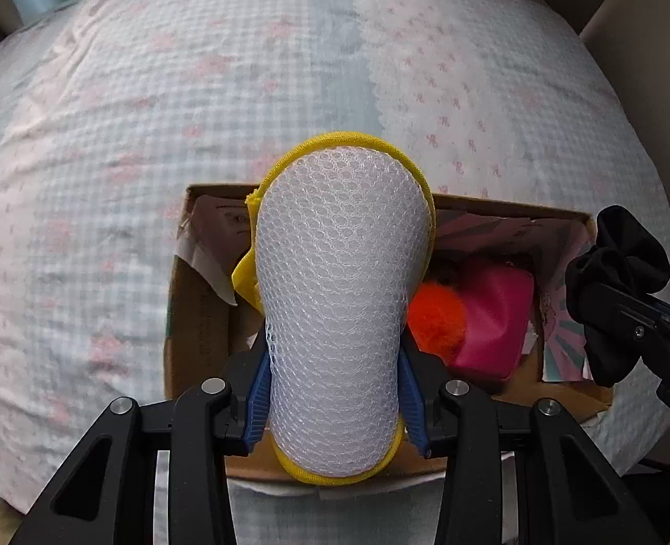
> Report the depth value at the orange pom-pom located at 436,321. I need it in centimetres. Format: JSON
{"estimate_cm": 21.5}
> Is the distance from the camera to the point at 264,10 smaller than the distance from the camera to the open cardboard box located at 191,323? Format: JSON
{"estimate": false}
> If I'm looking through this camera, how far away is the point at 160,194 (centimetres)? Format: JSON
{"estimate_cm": 26.7}
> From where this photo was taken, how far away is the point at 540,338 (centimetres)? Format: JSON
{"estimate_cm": 26.1}
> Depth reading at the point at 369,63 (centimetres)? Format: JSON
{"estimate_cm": 31.7}
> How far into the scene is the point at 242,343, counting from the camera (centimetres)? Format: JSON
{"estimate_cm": 24.4}
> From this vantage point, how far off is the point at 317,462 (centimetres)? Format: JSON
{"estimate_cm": 8.5}
